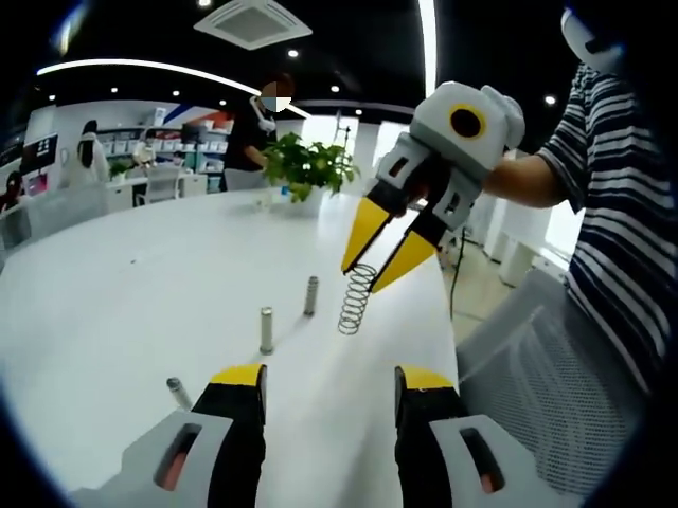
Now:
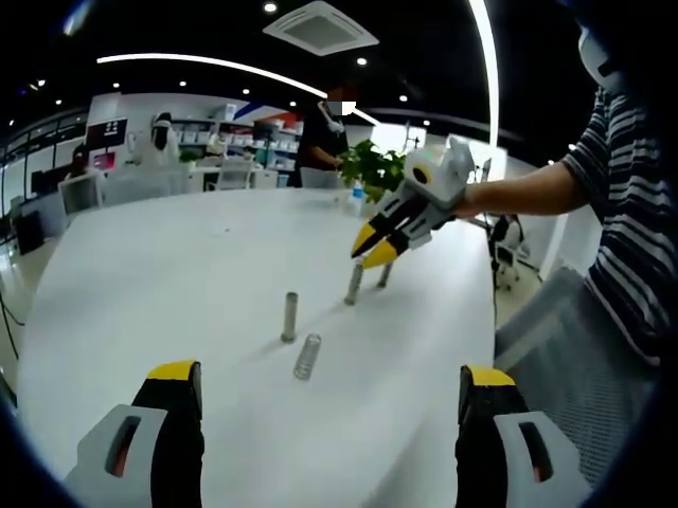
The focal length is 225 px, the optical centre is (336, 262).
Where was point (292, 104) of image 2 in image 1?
[222, 103]
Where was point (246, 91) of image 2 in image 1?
[176, 93]
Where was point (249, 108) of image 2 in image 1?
[179, 110]
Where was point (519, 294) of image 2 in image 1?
[465, 272]
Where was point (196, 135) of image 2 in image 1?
[126, 145]
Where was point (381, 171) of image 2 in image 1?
[307, 166]
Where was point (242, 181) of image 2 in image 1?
[171, 190]
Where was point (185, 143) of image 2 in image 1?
[116, 154]
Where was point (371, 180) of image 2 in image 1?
[296, 177]
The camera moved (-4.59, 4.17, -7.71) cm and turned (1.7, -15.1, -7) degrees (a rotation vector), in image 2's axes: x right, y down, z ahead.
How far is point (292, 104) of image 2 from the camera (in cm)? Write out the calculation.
Same point in image 1: (222, 103)
Lens distortion: too large to triangulate
Depth by eye ≈ 432.3 cm
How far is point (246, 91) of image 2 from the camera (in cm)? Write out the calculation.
Same point in image 1: (176, 93)
Lens distortion: too large to triangulate
Depth by eye ≈ 364.5 cm
